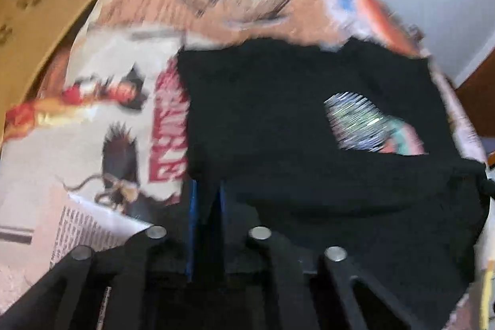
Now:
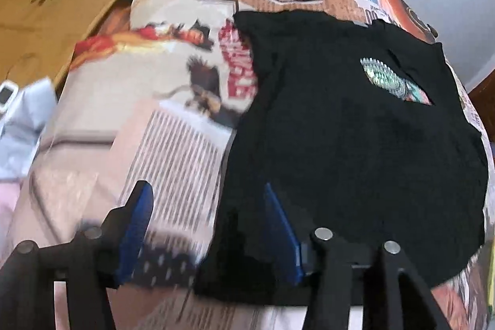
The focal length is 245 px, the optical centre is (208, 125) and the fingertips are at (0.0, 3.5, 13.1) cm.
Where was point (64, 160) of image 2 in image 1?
out of view
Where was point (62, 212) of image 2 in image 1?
[3, 300]
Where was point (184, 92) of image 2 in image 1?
[96, 181]
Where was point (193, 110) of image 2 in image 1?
[105, 204]
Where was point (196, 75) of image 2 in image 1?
[111, 156]
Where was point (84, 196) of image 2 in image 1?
[17, 288]
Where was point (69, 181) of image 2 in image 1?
[3, 272]
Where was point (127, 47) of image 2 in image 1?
[46, 119]
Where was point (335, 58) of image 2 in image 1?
[291, 104]
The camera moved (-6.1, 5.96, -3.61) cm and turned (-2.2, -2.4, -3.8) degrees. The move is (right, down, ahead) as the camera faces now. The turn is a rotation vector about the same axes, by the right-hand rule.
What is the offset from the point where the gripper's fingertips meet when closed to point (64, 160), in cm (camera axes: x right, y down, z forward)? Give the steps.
Match in image 1: out of view, so can't triangulate
Depth ≈ 17.0 cm
Right of the camera ≈ -11.5 cm
Down from the camera ≈ 2.8 cm
Offset = (right, down, depth) − fingertips = (-11.5, 2.8, 17.0) − (0.0, 3.5, 13.1) = (-11.5, -0.7, 3.9) cm
Between the fingers? no
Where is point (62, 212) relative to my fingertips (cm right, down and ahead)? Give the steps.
Match in image 1: (3, 300)
Lens distortion: too large to triangulate
Depth ≈ 15.3 cm
Right of the camera ≈ -11.0 cm
Down from the camera ≈ 6.6 cm
Offset = (right, down, depth) − fingertips = (-11.0, 6.6, 15.3) − (0.0, 3.5, 13.1) = (-11.0, 3.1, 2.2) cm
Between the fingers? no
